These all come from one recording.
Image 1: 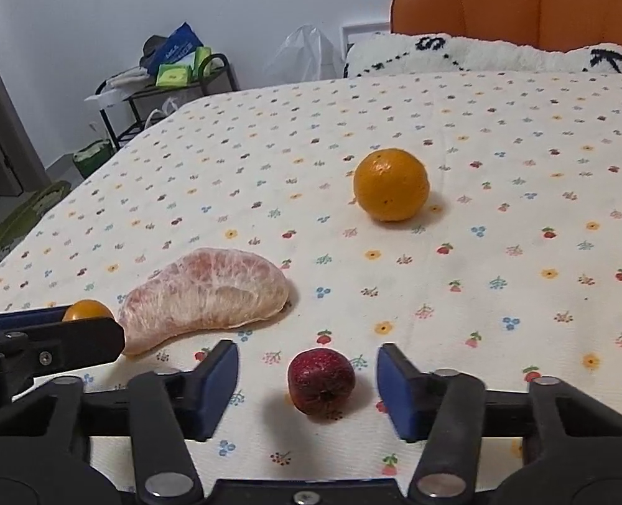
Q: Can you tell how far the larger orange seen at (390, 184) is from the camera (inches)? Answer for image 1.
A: about 9.0 in
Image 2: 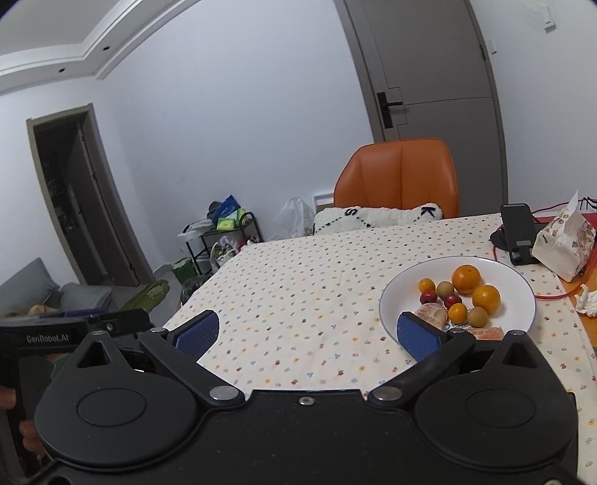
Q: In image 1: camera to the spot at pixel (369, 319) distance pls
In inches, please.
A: about 7.8 in
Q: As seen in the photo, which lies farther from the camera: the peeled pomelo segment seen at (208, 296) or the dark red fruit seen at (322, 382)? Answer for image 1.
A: the peeled pomelo segment
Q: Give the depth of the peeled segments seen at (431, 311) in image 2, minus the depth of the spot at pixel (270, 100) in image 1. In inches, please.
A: -5.3 in
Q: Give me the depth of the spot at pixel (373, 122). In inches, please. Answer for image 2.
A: about 63.6 in
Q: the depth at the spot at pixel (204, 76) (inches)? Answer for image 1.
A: about 66.5 in
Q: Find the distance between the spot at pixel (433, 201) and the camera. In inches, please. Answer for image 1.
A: about 10.0 in
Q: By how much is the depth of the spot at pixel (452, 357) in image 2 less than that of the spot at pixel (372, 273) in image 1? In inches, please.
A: 6.0 in
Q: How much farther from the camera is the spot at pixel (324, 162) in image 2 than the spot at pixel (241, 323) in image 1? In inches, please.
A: 64.3 in
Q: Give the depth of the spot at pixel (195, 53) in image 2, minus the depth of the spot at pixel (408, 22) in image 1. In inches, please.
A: 37.9 in
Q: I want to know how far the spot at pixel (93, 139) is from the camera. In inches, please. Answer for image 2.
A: about 80.0 in
